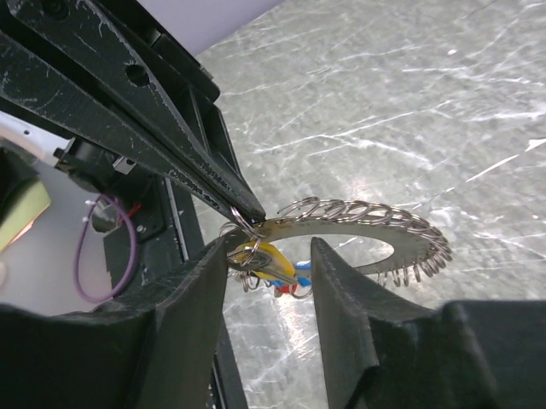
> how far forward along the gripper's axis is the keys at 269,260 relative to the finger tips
About 1.1 centimeters along the axis.
